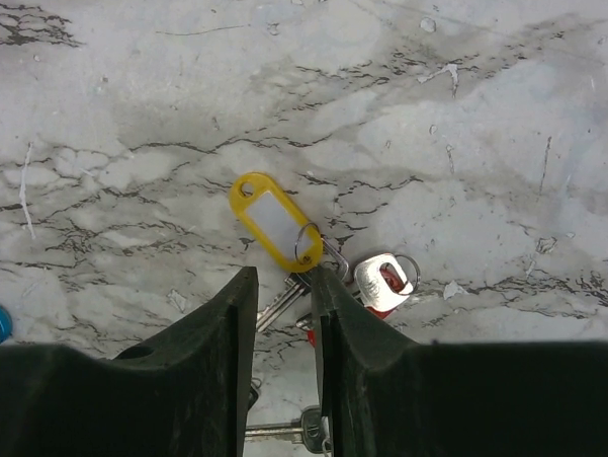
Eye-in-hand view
viewer distance to the spot at pixel 501,88 (millimeters) = 156
viewer distance to the spot at pixel 109,220 (millimeters) = 176
viewer distance to the spot at pixel 560,235 (millimeters) = 167
viewer distance to the spot at pixel 497,300 (millimeters) = 174
viewer distance to the spot at pixel 405,328 (millimeters) = 179
